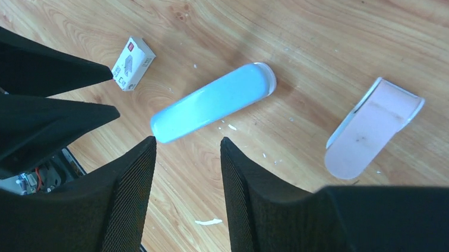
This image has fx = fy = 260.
Q: The white staple box at pixel [133, 63] less wide than 2 centimetres? Reply YES or NO.
A: NO
Q: Longest visible extent of the white staple box at pixel [133, 63]? Round it. Say it as you would aloud.
A: six centimetres
Q: Hey, which is nearer the camera, the white staple box at pixel [133, 63] or the pink stapler at pixel [373, 127]?
A: the pink stapler
